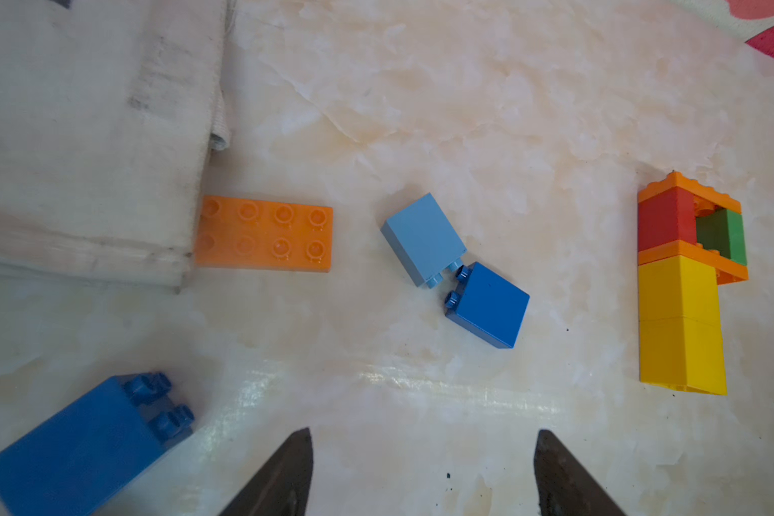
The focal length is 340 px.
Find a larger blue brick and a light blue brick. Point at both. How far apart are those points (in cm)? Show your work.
Larger blue brick: pixel (77, 460), depth ≈ 11.4 cm
Light blue brick: pixel (423, 236), depth ≈ 18.8 cm
Offset in the image plane ≈ 13.8 cm
Depth offset = 18.8 - 11.4 = 7.4 cm
Distance = √(offset in the image plane² + depth offset²) = √(13.8² + 7.4²) = 15.7 cm
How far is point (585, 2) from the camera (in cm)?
30.8
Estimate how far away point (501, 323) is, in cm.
18.9
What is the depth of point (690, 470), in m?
0.221
